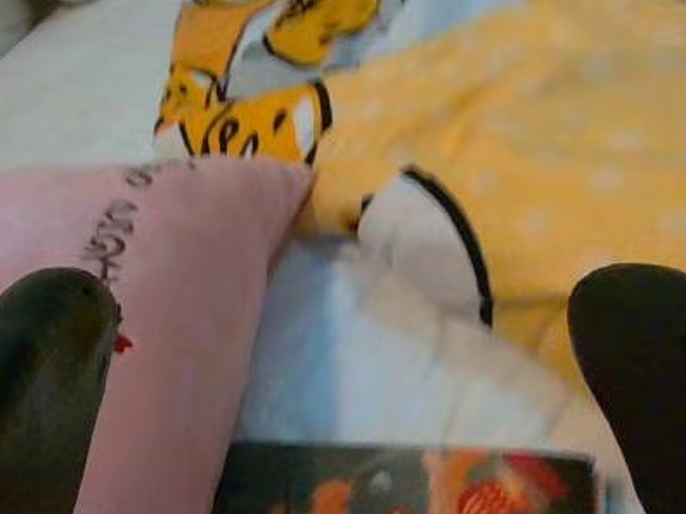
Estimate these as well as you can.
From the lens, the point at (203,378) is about 251 mm away.
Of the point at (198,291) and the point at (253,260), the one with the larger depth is the point at (253,260).
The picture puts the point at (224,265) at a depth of 290 mm.
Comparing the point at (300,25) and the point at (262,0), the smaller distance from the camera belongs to the point at (300,25).
